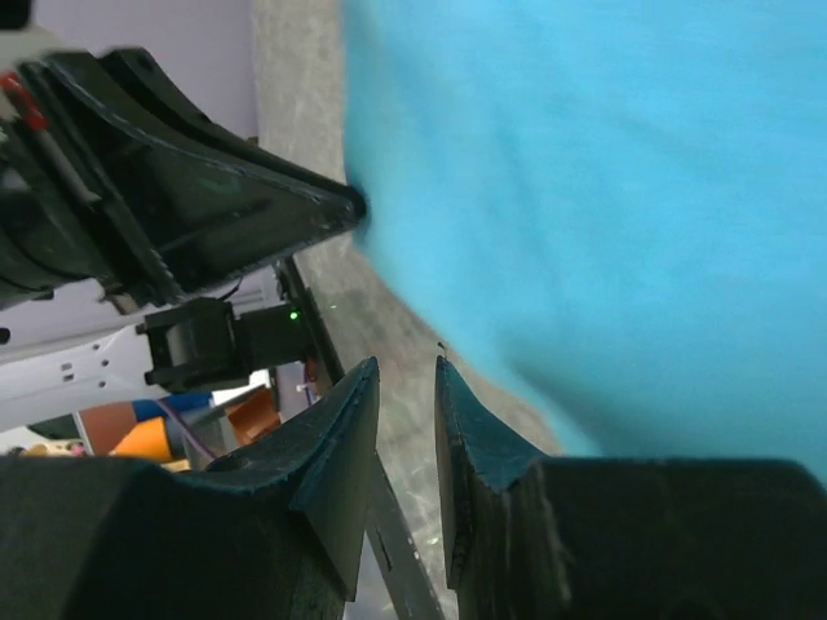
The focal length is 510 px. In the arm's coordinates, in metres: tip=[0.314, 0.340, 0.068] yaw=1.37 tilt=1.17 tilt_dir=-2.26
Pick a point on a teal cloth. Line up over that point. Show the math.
Teal cloth: at (589, 175)
Going straight down, the gripper lands at: (537, 338)
Offset right in the image ≈ 0.009 m
Offset up in the image ≈ 0.054 m
Image right, in the arm's axes = (cos(yaw), sin(yaw)) = (cos(1.37), sin(1.37)) = (0.199, 0.980)
Image up, in the arm's axes = (-sin(yaw), cos(yaw)) = (-0.980, 0.199)
Move = offset right × image right + offset up × image up = 0.009 × (0.199, 0.980) + 0.054 × (-0.980, 0.199) = (-0.051, 0.020) m
Goal = tip + move = (0.314, 0.340) + (-0.051, 0.020) = (0.263, 0.360) m
Distance to move = √((-0.051)² + 0.020²) = 0.055 m
Already lined up (within 0.02 m)? 0.055 ≥ 0.02, so no
